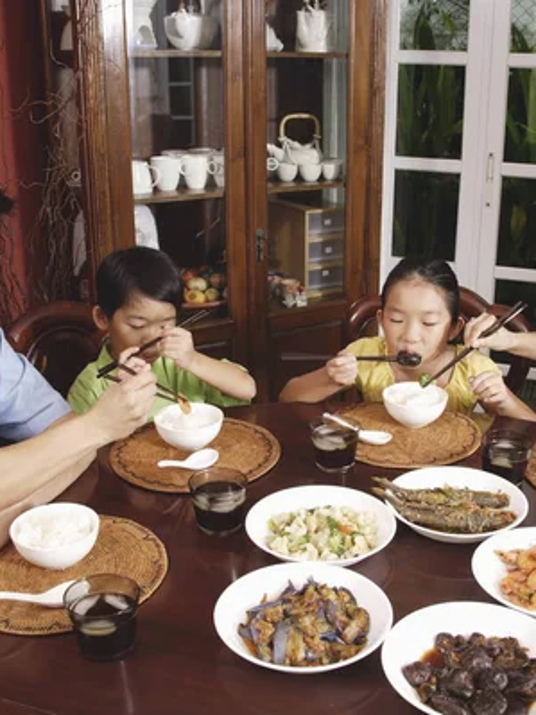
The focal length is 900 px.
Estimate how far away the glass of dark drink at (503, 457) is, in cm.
169.0
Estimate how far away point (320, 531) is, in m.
1.578
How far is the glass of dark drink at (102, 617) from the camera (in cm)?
120.3
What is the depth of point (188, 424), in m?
1.807
